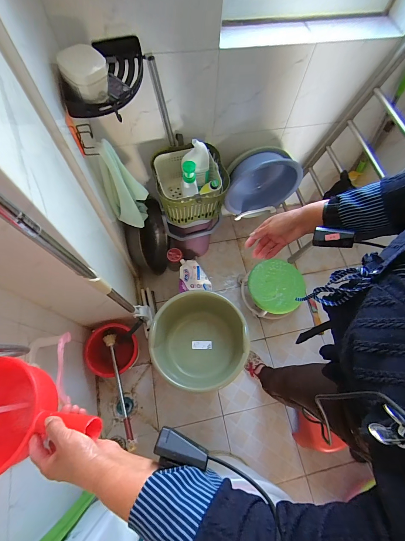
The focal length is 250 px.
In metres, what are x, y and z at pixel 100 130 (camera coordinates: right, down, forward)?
(-0.367, -0.500, 0.920)

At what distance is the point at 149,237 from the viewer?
1.381 m

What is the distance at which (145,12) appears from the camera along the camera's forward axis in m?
0.714

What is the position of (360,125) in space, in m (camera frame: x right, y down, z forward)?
(0.677, -0.621, 1.089)

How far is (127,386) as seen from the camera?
1.204 m

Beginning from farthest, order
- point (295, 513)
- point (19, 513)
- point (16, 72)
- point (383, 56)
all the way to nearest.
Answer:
1. point (383, 56)
2. point (19, 513)
3. point (16, 72)
4. point (295, 513)

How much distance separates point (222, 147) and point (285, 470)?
1403 mm

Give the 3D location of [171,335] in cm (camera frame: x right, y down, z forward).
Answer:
(-12.3, 25.8, 100.2)

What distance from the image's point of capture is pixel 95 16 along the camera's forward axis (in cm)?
65.3

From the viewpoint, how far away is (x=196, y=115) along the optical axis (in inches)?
37.24

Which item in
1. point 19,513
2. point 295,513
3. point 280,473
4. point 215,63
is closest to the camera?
point 295,513

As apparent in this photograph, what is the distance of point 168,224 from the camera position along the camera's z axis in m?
1.102

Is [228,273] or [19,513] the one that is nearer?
[19,513]

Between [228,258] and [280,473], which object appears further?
[228,258]

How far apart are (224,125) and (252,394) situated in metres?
1.173

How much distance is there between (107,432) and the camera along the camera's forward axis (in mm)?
1107

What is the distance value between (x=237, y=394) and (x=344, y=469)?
1.706ft

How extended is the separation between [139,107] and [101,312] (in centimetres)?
79.0

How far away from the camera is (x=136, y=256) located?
48.10 inches

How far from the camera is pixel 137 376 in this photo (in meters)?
1.220

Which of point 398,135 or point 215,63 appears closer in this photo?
point 215,63

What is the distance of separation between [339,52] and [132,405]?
159.2 centimetres

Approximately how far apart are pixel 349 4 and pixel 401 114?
43.9 centimetres
